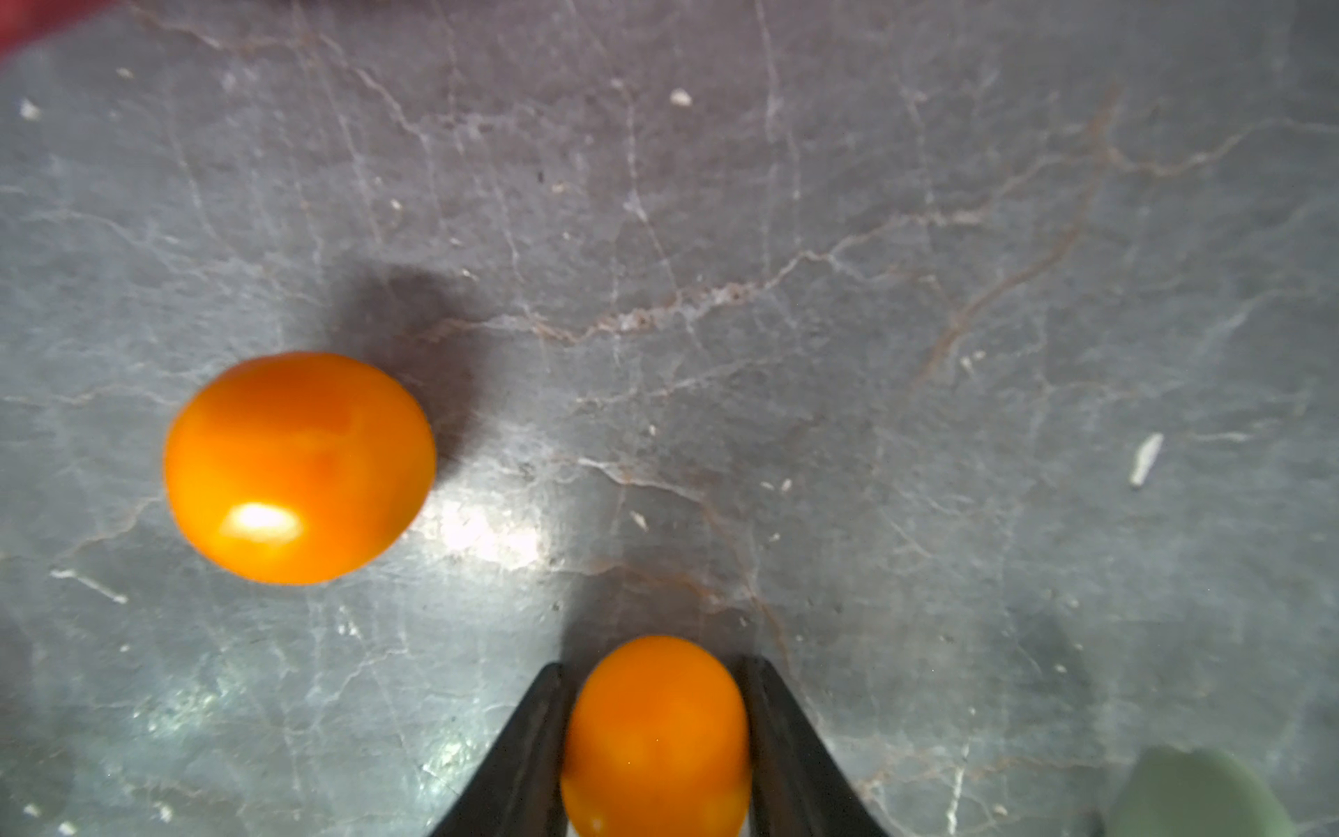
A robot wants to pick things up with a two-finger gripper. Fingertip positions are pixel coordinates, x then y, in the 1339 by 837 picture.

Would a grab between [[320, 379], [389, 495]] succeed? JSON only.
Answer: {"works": false, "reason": "too_narrow"}

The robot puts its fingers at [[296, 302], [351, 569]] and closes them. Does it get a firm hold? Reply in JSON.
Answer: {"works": true}

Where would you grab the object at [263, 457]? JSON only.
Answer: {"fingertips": [[259, 280], [439, 576]]}

